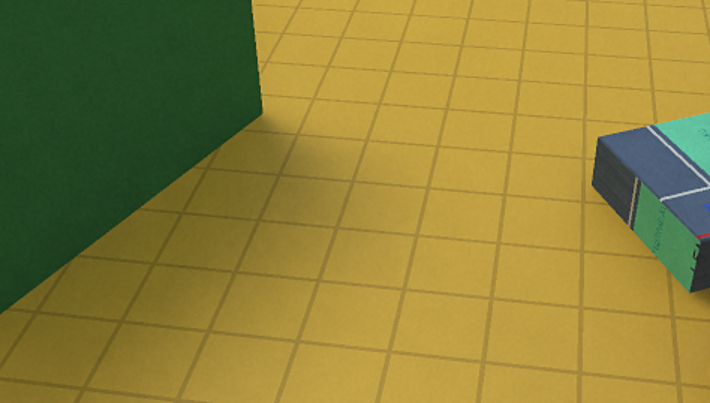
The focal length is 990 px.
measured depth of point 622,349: 38.0 cm.
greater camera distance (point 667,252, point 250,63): Point 250,63.
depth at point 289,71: 56.7 cm.
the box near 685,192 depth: 41.3 cm.
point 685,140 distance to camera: 44.5 cm.
